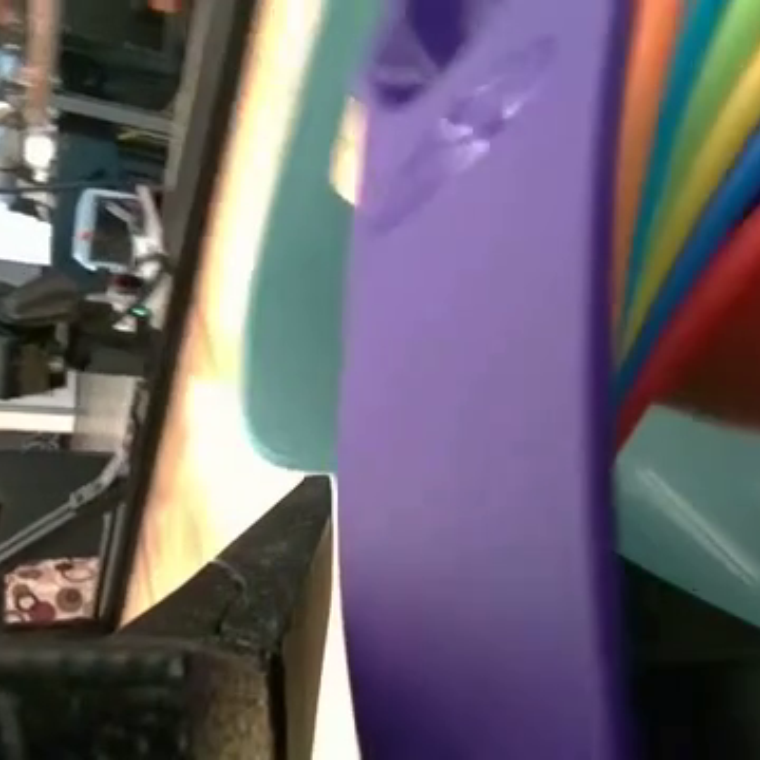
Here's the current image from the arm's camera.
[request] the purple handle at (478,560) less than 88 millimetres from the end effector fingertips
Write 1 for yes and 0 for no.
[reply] 1
